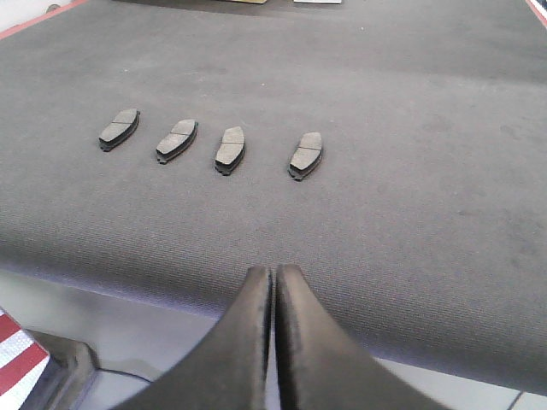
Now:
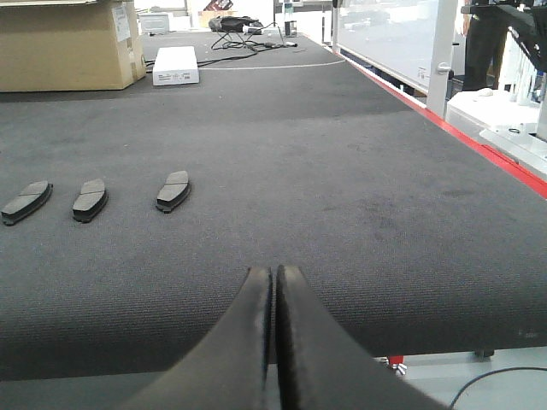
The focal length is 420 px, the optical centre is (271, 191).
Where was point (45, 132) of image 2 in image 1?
[190, 54]
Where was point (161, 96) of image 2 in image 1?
[301, 19]
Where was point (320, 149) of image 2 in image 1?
[468, 126]
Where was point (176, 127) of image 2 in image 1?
[313, 67]
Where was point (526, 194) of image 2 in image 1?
out of view
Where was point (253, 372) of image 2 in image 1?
on the gripper
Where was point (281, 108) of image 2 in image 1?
[429, 56]
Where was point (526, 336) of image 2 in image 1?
out of view
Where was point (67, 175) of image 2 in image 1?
[210, 114]
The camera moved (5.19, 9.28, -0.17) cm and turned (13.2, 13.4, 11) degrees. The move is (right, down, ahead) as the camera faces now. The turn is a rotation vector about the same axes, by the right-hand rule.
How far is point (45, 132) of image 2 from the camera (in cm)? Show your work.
Same point in image 1: (190, 54)
Lens distortion: small
Corrected for the turn = (190, 54) rotated by (-13.2, -13.4, -11) degrees = (71, 176)
Parallax in y = 176 − 132 = 44 px
Pixels from centre = 176 − 191 = -15 px
Depth = (focal length × move down − pixels from centre × move ahead) ÷ parallax = (420 × 9.28 − (-15) × (-0.17)) ÷ 44 = (3897.6 − 2.55) ÷ 44 = 3895.05 ÷ 44 = 88.5 cm
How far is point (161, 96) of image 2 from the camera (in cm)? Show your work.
Same point in image 1: (301, 19)
Lens distortion: small
Corrected for the turn = (301, 19) rotated by (-13.2, -13.4, -11) degrees = (180, 129)
Parallax in y = 129 − 96 = 33 px
Pixels from centre = 129 − 191 = -62 px
Depth = (focal length × move down − pixels from centre × move ahead) ÷ parallax = (420 × 9.28 − (-62) × (-0.17)) ÷ 33 = (3897.6 − 10.54) ÷ 33 = 3887.06 ÷ 33 = 117.8 cm
